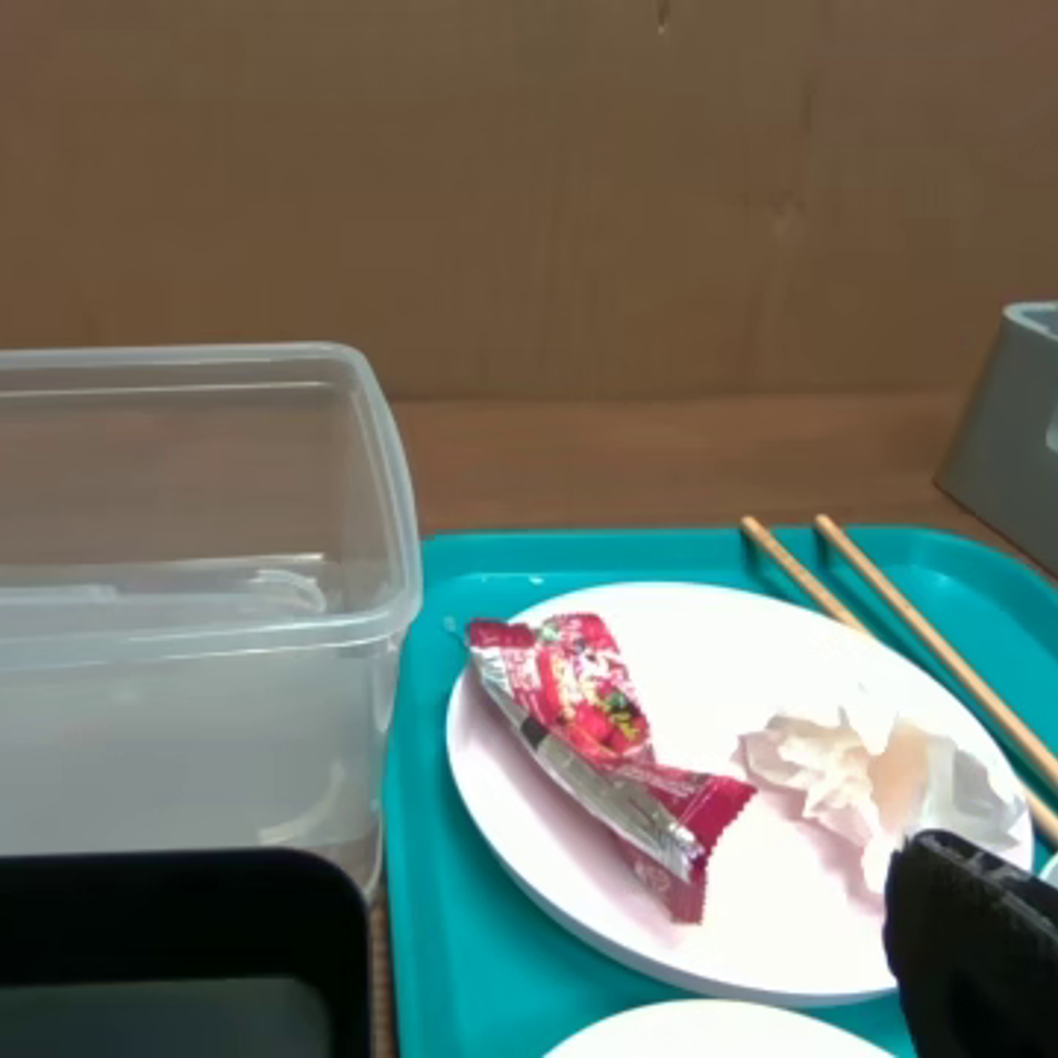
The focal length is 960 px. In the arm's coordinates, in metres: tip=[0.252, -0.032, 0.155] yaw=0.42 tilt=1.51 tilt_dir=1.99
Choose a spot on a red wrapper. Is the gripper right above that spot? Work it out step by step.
Red wrapper: at (556, 677)
Where the gripper would land: below the picture
Offset right in the picture ≈ 0.050 m
Offset up in the picture ≈ 0.209 m
Picture right, in the arm's axes = (cos(yaw), sin(yaw)) = (cos(0.42), sin(0.42)) = (0.913, 0.408)
Picture up, in the arm's axes = (-sin(yaw), cos(yaw)) = (-0.408, 0.913)
Move = offset right · picture right + offset up · picture up = 0.050 · (0.913, 0.408) + 0.209 · (-0.408, 0.913) = (-0.040, 0.211) m
New position = tip + move = (0.252, -0.032) + (-0.040, 0.211) = (0.212, 0.179) m
Distance to move = √((-0.040)² + 0.211²) = 0.215 m
Lined up (within 0.02 m)? 0.215 ≥ 0.02, so no
